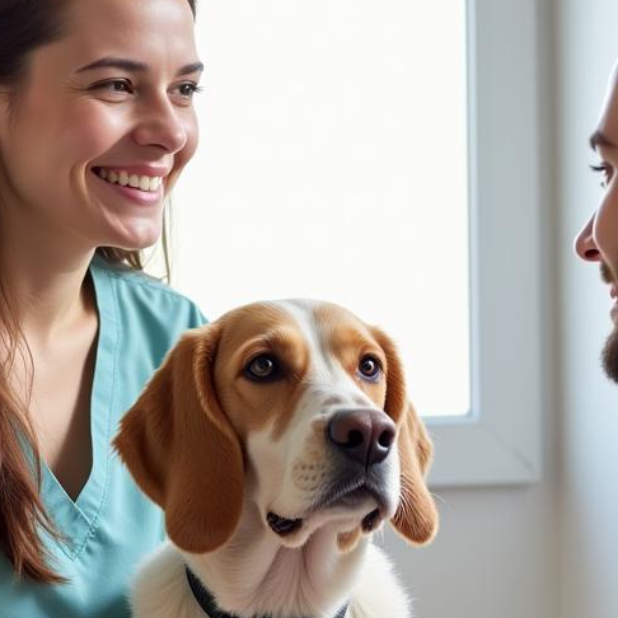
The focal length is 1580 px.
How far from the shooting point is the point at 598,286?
121 inches

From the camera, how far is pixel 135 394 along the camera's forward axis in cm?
178

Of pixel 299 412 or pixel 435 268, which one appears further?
pixel 435 268

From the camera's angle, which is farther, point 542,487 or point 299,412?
point 542,487

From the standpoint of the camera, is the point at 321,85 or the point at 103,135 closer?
the point at 103,135

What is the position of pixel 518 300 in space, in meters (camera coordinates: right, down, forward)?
(0.44, -0.02, 3.30)

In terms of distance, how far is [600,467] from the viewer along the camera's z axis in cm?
312

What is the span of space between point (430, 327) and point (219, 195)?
0.53m

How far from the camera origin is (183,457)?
5.04 feet

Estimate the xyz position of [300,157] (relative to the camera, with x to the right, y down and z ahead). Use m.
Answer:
(-0.02, -0.32, 3.32)

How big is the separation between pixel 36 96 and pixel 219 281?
162 centimetres

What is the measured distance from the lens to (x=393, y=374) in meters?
1.68

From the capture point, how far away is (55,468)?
1662 mm

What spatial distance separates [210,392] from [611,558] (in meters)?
1.68

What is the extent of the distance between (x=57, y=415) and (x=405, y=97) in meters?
1.81

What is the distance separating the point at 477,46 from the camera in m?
3.30

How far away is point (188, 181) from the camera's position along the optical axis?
3266 mm

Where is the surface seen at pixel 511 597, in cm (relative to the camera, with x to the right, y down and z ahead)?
(43, 61, 328)

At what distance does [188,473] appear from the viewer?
1527mm

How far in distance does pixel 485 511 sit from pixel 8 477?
1.88 meters

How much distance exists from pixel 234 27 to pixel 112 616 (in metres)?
1.89
